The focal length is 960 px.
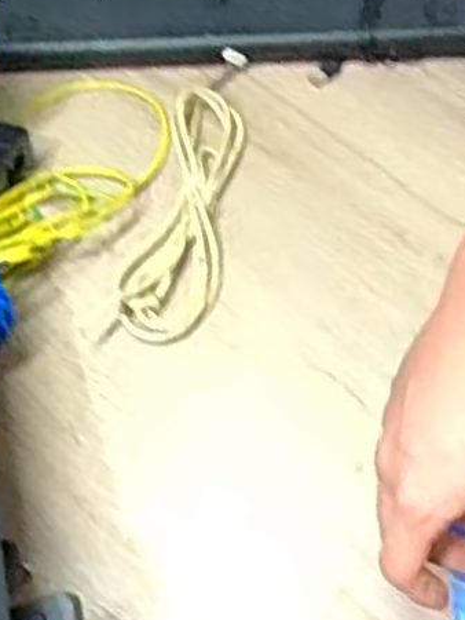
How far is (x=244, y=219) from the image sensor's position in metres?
0.724

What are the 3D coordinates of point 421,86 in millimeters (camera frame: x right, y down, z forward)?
(158, -187, 790)

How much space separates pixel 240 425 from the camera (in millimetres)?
659

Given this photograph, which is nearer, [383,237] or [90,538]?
[90,538]

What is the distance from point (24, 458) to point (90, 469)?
0.044 metres

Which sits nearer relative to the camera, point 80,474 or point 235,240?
point 80,474

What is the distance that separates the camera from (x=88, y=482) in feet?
2.091

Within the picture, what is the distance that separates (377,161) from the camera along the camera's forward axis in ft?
2.472

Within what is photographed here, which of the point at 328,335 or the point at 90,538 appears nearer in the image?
the point at 90,538

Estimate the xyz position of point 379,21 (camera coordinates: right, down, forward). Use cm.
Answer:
(12.1, -23.7, 77.5)

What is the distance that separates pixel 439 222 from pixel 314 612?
0.296 meters

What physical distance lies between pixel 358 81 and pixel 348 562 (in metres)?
0.390

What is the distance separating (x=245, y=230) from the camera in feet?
2.363

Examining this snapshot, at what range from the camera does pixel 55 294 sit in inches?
27.65

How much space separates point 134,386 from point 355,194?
0.736ft

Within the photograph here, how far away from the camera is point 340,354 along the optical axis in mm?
677

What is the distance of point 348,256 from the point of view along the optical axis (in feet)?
2.330

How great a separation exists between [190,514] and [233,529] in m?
0.029

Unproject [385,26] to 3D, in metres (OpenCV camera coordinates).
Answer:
(0.126, -0.233, 0.775)

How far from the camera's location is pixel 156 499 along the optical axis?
636mm

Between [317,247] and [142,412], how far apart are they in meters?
0.177
